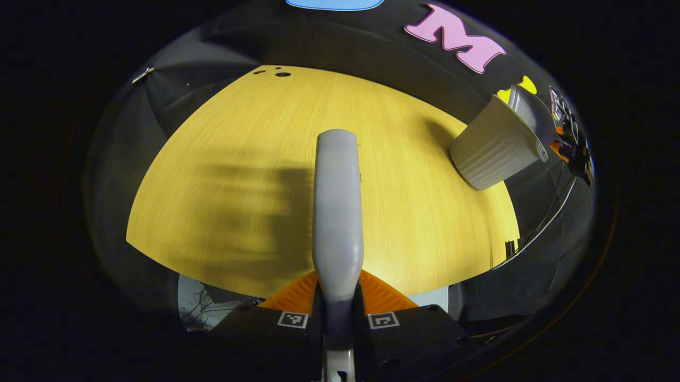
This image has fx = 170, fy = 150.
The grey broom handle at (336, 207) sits 12 cm from the camera.
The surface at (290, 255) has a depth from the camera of 19 cm.
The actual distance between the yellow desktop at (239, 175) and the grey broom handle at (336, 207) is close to 18 cm.
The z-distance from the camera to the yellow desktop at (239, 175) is 22 cm.
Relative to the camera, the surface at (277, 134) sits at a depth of 27 cm.
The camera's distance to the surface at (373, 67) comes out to 45 cm.
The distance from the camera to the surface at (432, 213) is 28 cm.
